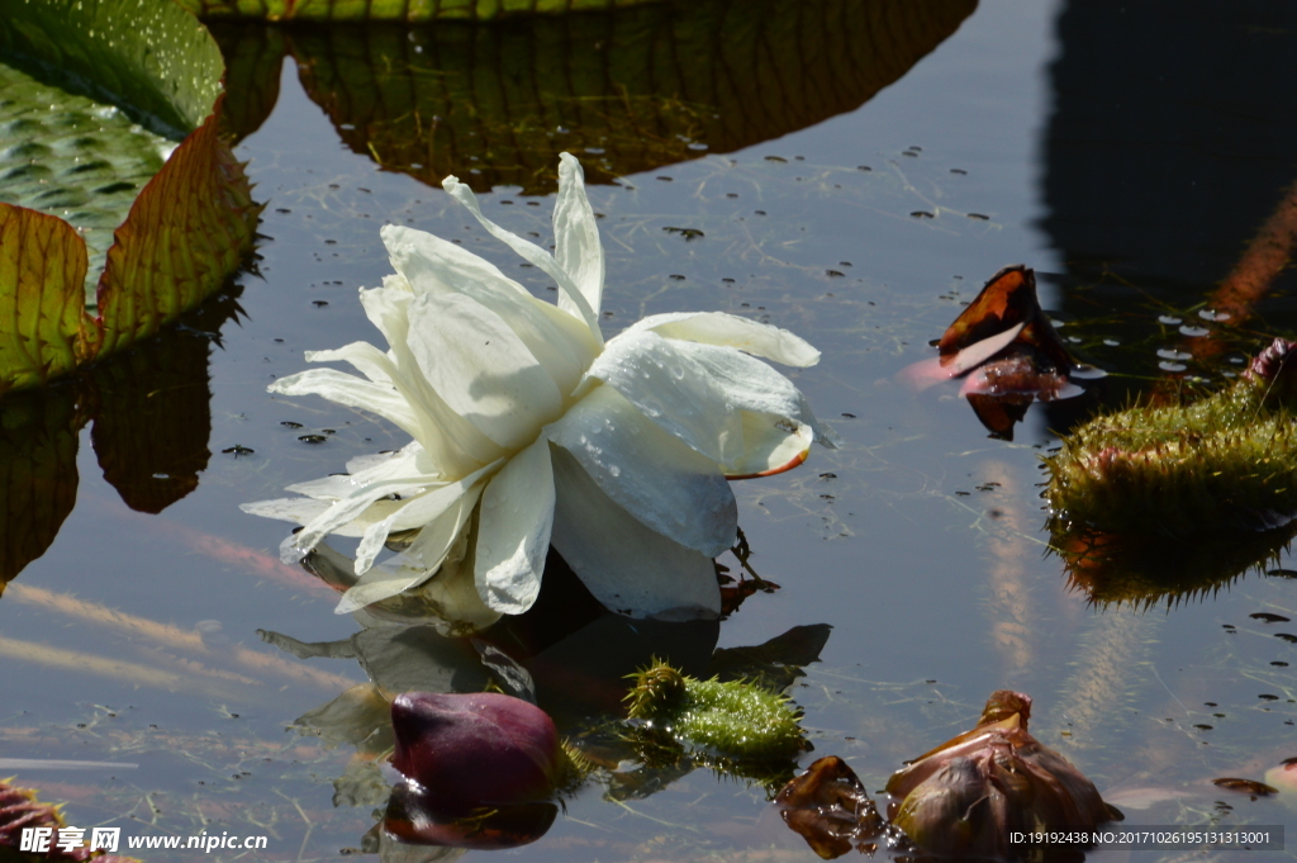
What is the direct line distance between the purple flower bud at (x=473, y=769) and the spot at (x=185, y=715) in centimeters? Return JSON.
=> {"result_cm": 14.7}
depth from camera for the spot at (x=214, y=518)
Measure in centimeters. Return JSON.
=> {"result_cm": 99.9}
need distance the shaded flower petal at (x=494, y=294) to the green spiky bud at (x=717, y=714)
Measure in centimeters. Return JSON.
=> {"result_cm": 22.9}
